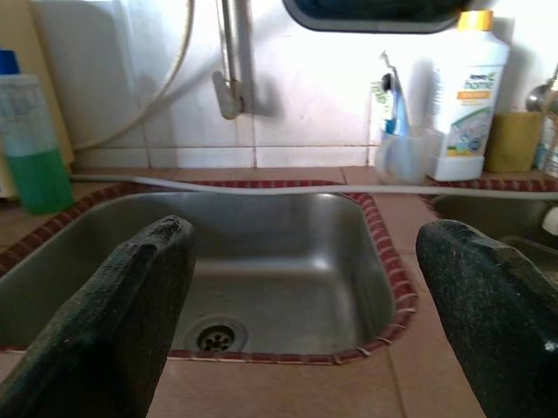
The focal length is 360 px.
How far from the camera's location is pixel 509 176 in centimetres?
52.3

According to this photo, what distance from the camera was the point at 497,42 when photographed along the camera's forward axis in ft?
1.434

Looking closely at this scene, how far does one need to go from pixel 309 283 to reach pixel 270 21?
397mm

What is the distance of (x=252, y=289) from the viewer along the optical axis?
1.797 ft

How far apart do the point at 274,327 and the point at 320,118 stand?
1.072 feet

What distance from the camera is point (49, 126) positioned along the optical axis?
0.432m

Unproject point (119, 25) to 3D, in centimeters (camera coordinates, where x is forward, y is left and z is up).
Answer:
(51.9, 23.9, 27.7)

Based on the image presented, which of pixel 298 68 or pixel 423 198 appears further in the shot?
pixel 298 68

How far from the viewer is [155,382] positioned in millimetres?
74

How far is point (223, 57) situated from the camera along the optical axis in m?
0.504

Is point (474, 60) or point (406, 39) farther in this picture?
point (406, 39)

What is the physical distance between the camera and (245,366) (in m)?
0.230

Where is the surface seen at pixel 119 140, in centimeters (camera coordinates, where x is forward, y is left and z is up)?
(59.2, 27.1, 11.8)

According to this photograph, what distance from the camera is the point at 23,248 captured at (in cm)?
38.8

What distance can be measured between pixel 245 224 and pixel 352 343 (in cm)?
23.4

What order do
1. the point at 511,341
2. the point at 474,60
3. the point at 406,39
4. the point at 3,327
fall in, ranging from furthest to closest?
the point at 406,39 > the point at 474,60 > the point at 3,327 > the point at 511,341

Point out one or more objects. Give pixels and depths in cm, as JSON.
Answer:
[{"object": "sink", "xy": [269, 254], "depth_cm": 56.8}]

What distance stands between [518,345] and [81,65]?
0.649 meters
